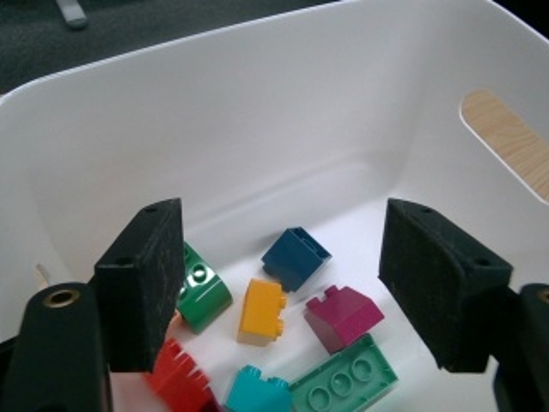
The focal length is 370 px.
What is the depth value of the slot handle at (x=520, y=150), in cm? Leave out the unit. 37.3
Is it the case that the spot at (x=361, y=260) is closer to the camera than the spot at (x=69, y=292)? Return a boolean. false
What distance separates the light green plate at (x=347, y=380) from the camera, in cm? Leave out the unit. 22.4
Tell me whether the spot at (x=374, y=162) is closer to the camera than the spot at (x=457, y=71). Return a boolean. false
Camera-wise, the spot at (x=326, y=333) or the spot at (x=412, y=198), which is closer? spot at (x=326, y=333)
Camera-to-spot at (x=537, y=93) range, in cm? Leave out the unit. 20.6
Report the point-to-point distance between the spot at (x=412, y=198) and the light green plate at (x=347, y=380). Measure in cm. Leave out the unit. 15.1
